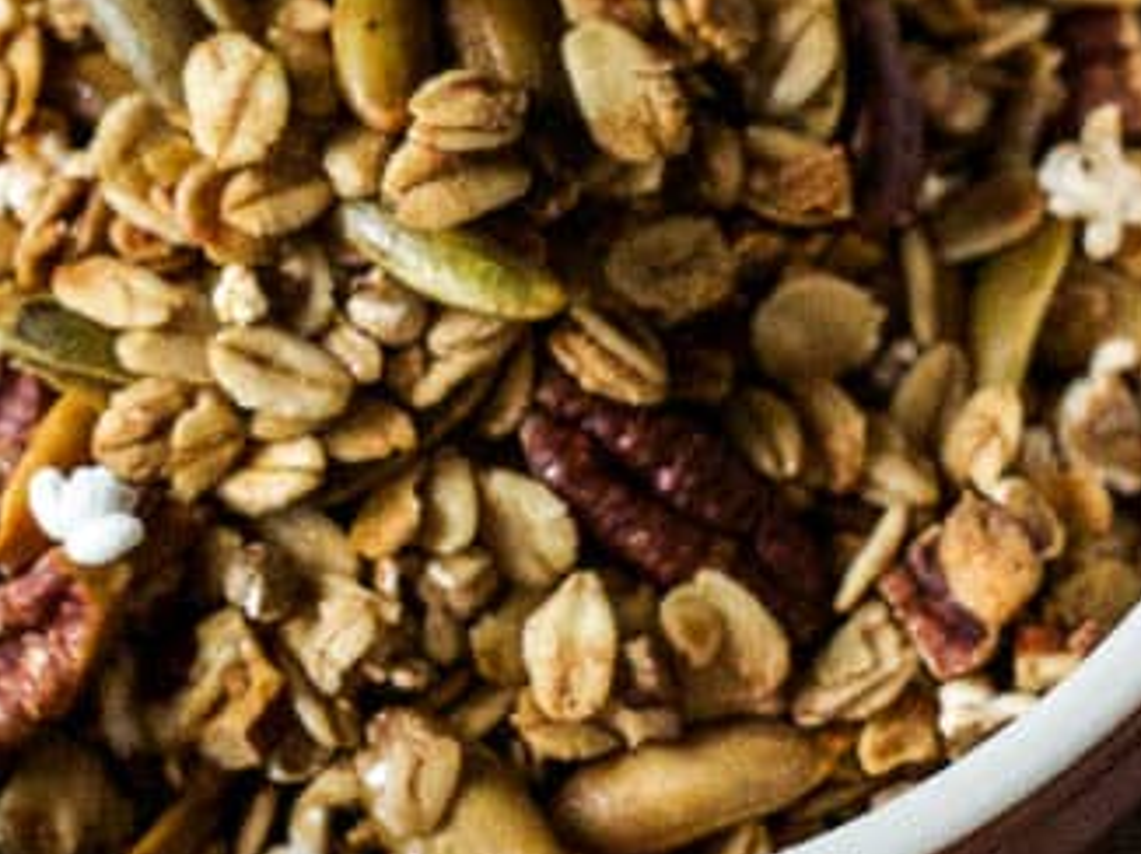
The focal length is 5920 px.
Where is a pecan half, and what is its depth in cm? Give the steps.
Location: (673, 495)
Opposite edges: (530, 407), (824, 596)
Apparent size = sqrt((824 - 530)^2 + (596 - 407)^2) = 350 px
True size ≈ 2.2 cm
Distance = focal length * true size / apparent size = 5920 * 2.2 / 350 = 37.2 cm
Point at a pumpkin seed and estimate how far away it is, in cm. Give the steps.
Location: (684, 789)
Opposite edges: (558, 824), (824, 754)
Apparent size = sqrt((824 - 558)^2 + (824 - 754)^2) = 275 px
True size ≈ 1.7 cm
Distance = focal length * true size / apparent size = 5920 * 1.7 / 275 = 36.6 cm
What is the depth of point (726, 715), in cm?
37.6
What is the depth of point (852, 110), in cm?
38.7
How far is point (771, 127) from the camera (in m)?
0.38
